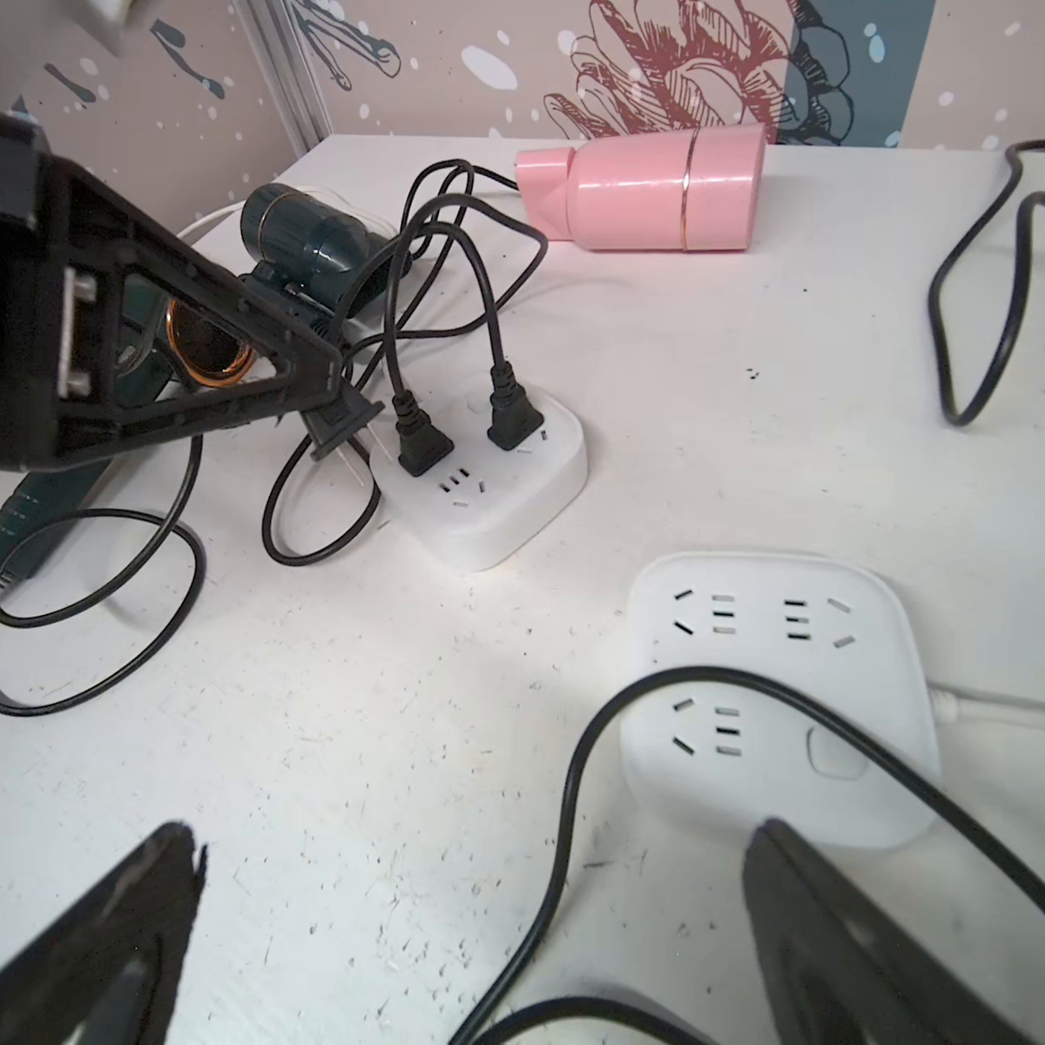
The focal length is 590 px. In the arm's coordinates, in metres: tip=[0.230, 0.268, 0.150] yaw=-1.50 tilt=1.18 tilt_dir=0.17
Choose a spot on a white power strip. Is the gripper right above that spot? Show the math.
White power strip: pixel (490, 495)
Going straight down, the gripper lands at: (575, 957)
Gap right in the picture ≈ -0.018 m
Gap up in the picture ≈ 0.169 m
Picture right, in the arm's axes = (cos(yaw), sin(yaw)) = (cos(-1.50), sin(-1.50)) = (0.071, -0.997)
Picture up, in the arm's axes = (-sin(yaw), cos(yaw)) = (0.997, 0.071)
Move = gap right * picture right + gap up * picture up = -0.018 * (0.071, -0.997) + 0.169 * (0.997, 0.071) = (0.167, 0.030) m
New position = tip + move = (0.230, 0.268) + (0.167, 0.030) = (0.397, 0.298) m
Length of the move = sqrt(0.167^2 + 0.030^2) = 0.170 m
Lined up (within 0.02 m)? 0.170 >= 0.02, so no
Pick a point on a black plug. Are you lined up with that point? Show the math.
Black plug: pixel (519, 419)
Going straight down, the gripper lands at: (575, 957)
Gap right in the picture ≈ -0.001 m
Gap up in the picture ≈ 0.201 m
Picture right, in the arm's axes = (cos(yaw), sin(yaw)) = (cos(-1.50), sin(-1.50)) = (0.071, -0.997)
Picture up, in the arm's axes = (-sin(yaw), cos(yaw)) = (0.997, 0.071)
Move = gap right * picture right + gap up * picture up = -0.001 * (0.071, -0.997) + 0.201 * (0.997, 0.071) = (0.200, 0.015) m
New position = tip + move = (0.230, 0.268) + (0.200, 0.015) = (0.430, 0.283) m
Length of the move = sqrt(0.200^2 + 0.015^2) = 0.201 m
Lined up (within 0.02 m)? 0.201 >= 0.02, so no
